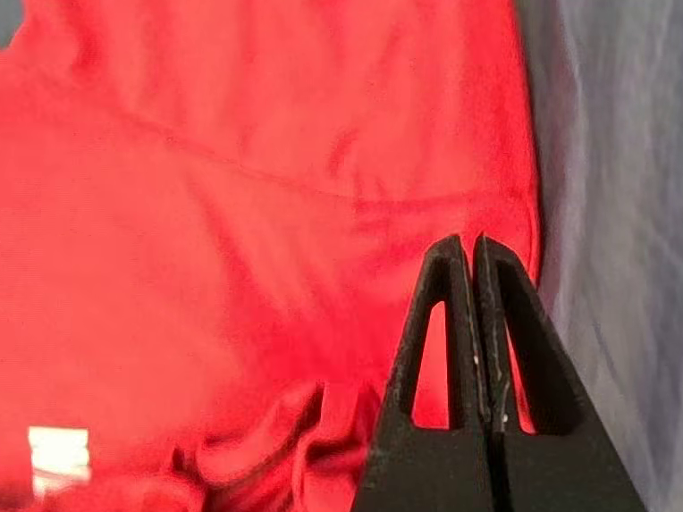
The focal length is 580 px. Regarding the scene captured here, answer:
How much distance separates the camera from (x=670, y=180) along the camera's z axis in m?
0.18

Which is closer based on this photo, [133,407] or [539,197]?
[539,197]

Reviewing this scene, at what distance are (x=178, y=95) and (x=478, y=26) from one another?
0.11 m

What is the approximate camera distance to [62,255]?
0.775 ft

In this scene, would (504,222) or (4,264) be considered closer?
(504,222)

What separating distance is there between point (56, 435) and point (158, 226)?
9.7 cm

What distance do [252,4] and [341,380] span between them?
0.14 m

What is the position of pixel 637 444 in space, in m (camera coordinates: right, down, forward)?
(0.102, 0.065, 0.185)

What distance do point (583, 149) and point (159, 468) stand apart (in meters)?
0.20

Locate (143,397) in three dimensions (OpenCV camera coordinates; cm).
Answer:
(-7.6, 5.5, 23.4)

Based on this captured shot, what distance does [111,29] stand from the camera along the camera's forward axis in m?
0.22

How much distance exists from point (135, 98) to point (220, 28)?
4.0 centimetres

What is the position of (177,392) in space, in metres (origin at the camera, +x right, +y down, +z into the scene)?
(-0.062, 0.053, 0.229)

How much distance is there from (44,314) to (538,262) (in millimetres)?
191

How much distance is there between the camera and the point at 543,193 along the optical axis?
187 millimetres

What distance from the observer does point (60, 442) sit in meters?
0.24

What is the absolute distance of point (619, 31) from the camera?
18.3 centimetres

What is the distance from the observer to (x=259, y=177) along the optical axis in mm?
214

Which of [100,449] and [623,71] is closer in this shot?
[623,71]

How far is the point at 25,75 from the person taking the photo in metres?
0.23

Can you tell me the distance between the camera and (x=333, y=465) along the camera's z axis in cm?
20.4
